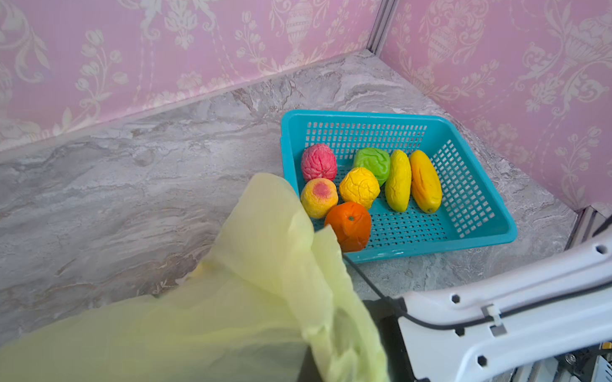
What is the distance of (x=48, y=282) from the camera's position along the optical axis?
1.298 ft

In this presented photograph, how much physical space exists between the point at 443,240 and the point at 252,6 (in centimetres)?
57.5

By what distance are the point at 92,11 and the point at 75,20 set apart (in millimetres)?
26

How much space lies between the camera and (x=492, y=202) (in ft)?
1.476

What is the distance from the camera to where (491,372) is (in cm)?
17.2

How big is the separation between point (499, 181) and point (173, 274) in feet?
2.237

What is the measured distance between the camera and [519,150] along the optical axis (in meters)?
0.700

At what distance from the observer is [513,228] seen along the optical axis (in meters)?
0.416

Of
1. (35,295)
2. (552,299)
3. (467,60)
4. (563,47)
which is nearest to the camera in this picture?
(552,299)

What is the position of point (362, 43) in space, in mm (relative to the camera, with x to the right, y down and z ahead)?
(189, -455, 881)

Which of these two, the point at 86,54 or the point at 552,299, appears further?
the point at 86,54

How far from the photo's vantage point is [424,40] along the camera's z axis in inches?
30.40

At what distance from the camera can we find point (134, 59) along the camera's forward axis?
51.3cm

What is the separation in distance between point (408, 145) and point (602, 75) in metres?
0.430

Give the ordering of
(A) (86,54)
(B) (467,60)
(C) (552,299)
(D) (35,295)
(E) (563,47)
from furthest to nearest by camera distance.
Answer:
(B) (467,60) → (E) (563,47) → (A) (86,54) → (D) (35,295) → (C) (552,299)

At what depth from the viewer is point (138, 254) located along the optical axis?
1.406 ft

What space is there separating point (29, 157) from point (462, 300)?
2.042ft

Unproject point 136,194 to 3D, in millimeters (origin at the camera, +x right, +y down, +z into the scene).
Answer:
(-262, 2, 476)

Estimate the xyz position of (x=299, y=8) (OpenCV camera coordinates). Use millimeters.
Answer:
(-14, -403, 635)

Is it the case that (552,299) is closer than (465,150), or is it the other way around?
(552,299)

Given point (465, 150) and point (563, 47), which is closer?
point (465, 150)

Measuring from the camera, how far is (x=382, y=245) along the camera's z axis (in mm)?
485

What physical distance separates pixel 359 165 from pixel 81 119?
50.2 centimetres
